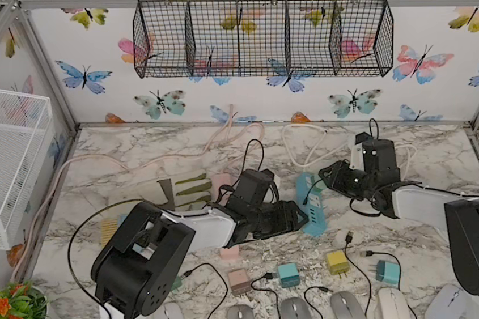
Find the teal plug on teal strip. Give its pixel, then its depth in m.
(386, 271), 0.923 m
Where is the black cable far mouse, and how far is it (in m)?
(348, 238), 0.999 m
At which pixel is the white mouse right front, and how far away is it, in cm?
(395, 314), 86.0 cm
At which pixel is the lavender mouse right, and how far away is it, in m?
(447, 303), 0.881 m
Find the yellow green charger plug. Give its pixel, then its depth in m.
(338, 264), 0.944 m
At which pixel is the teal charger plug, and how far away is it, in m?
(289, 275), 0.925 m
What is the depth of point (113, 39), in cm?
106.2
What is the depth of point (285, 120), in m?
1.28
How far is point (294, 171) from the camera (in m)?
1.13
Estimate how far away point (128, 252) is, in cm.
57.4
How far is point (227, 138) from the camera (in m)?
1.20
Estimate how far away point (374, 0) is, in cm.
94.2
